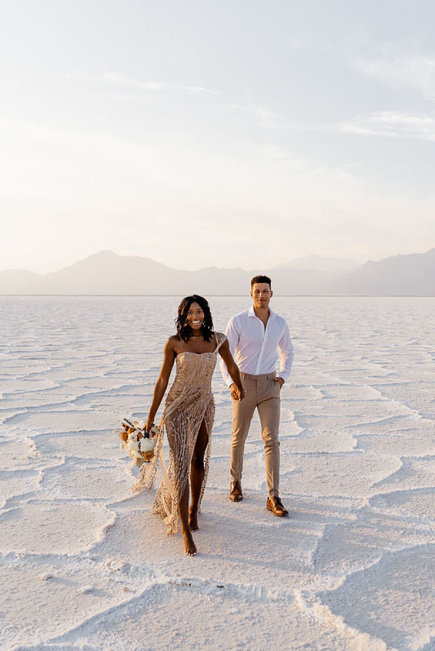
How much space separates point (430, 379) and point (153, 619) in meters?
6.05

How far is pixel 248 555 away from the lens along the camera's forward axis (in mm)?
2738

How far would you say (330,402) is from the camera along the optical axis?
612cm

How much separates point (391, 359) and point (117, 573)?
7648 millimetres

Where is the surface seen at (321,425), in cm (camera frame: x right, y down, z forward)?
(89, 85, 518)

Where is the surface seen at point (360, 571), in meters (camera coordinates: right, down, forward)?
(0.61, 1.06, 2.60)

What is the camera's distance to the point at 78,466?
400cm

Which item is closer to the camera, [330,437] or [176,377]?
[176,377]

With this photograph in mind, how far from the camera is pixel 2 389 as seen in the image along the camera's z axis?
666 centimetres

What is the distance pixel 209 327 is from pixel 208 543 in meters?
1.03

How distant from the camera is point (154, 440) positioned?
3061mm

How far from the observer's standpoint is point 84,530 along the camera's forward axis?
299cm

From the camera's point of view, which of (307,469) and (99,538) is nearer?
(99,538)

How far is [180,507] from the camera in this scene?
9.37 ft

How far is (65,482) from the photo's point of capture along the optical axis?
3682 millimetres

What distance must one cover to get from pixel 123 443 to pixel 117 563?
0.66 m

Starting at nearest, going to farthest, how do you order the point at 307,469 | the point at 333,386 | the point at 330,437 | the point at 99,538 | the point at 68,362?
the point at 99,538 → the point at 307,469 → the point at 330,437 → the point at 333,386 → the point at 68,362

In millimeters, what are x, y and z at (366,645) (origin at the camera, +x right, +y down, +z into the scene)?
(513, 1098, 2080)

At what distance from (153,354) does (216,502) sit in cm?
675

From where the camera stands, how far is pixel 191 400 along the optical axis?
293cm

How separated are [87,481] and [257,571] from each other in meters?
1.50

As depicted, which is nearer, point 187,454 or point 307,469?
point 187,454

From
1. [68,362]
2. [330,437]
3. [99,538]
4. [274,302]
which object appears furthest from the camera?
[274,302]
